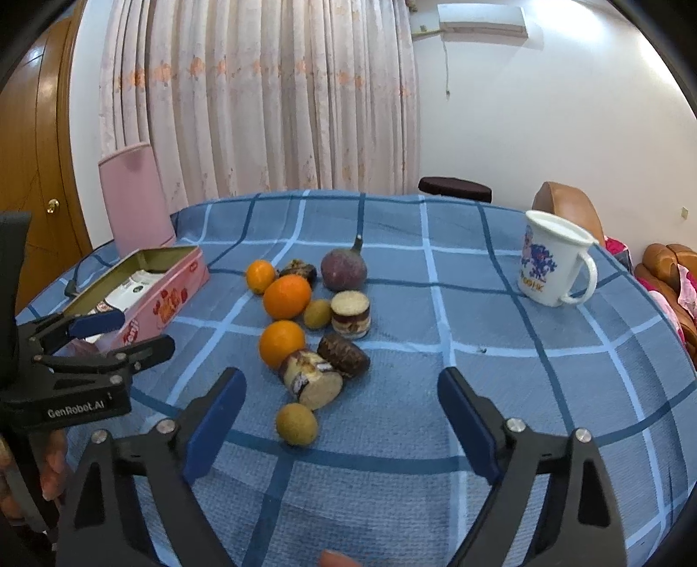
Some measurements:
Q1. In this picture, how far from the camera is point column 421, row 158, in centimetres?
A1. 225.1 cm.

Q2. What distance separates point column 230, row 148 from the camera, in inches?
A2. 41.4 in.

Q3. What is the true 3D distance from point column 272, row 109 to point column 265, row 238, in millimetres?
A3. 1127 mm.

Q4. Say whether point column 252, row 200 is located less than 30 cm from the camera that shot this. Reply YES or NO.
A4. NO.

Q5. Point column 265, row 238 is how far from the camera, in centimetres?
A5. 43.6 cm.

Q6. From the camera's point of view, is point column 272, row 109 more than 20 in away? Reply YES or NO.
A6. YES.

